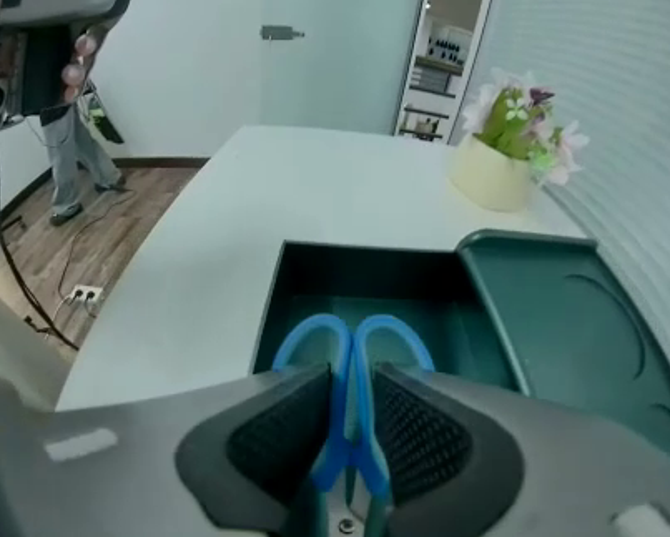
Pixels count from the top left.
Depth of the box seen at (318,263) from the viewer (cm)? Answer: 18.6 centimeters.
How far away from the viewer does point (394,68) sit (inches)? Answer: 51.7 inches.
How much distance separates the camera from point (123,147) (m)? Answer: 1.633 meters.
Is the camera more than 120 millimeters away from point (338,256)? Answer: Yes.
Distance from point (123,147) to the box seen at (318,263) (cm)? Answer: 250.0 centimeters.
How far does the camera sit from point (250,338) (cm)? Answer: 18.8 centimeters.
